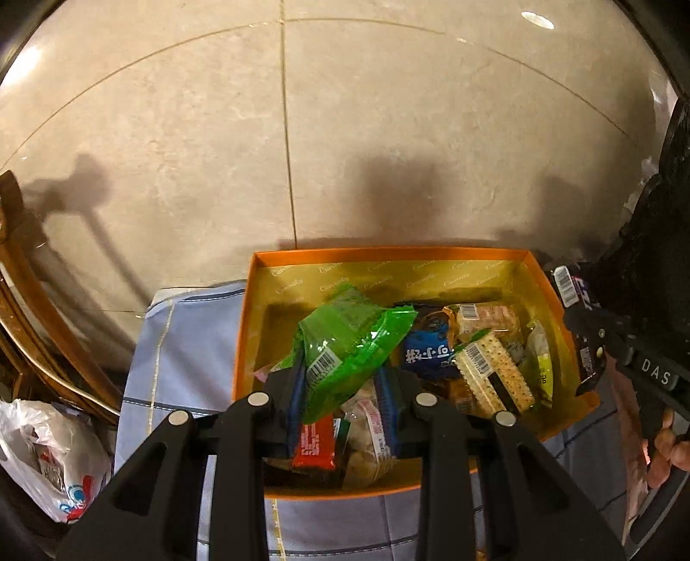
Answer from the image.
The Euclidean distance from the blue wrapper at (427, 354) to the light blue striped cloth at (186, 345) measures 301 millimetres.
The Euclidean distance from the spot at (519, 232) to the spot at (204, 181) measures 397 millimetres.
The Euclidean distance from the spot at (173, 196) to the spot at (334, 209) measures 186 millimetres.
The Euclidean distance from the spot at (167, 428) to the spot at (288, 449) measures 37 millimetres.
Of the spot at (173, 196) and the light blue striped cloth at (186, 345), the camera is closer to the spot at (173, 196).
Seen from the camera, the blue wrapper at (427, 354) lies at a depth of 270 millimetres.
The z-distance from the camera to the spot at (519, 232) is 304 millimetres.
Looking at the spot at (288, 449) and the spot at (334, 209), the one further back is the spot at (334, 209).
